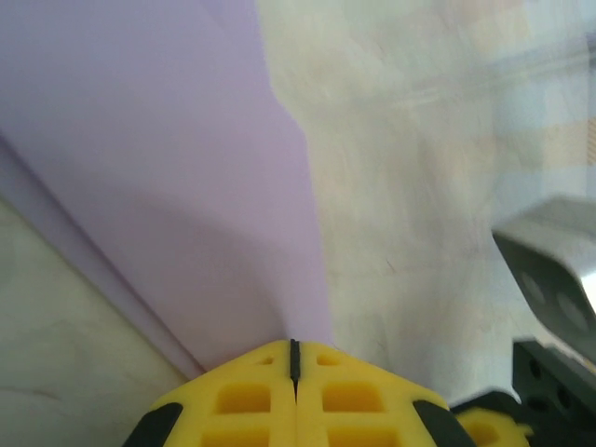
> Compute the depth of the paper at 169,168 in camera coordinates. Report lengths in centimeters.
About 7.7 centimeters
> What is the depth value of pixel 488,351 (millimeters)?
About 225 millimeters
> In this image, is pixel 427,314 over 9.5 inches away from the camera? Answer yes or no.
No
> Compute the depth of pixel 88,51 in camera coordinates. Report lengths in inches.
About 2.6 inches
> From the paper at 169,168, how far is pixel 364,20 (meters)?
About 0.097 meters
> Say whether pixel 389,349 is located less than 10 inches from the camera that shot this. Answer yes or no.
Yes
